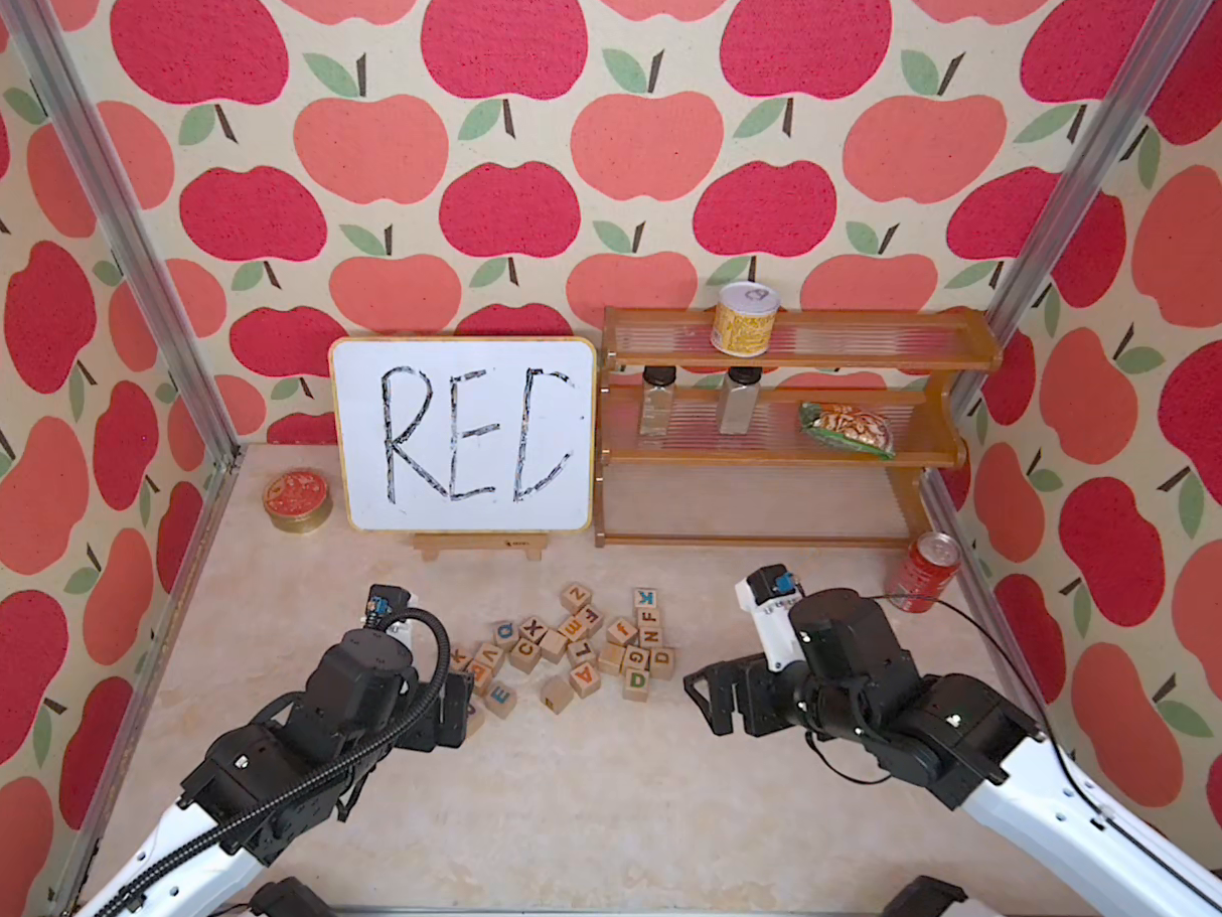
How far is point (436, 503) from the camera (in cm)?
103.5
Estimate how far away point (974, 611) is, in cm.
105.4
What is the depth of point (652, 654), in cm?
95.4
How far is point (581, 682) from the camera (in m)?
0.93
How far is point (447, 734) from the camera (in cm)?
67.6
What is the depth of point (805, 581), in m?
1.07
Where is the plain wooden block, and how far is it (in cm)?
(559, 692), 94.4 cm
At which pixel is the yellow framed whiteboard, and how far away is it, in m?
(442, 434), 0.993 m
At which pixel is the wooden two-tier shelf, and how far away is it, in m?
(837, 434), 0.972 m
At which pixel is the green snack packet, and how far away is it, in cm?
(867, 431), 96.1 cm
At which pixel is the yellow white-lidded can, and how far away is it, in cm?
(739, 332), 90.3 cm
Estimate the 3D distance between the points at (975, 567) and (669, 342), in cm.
58.5
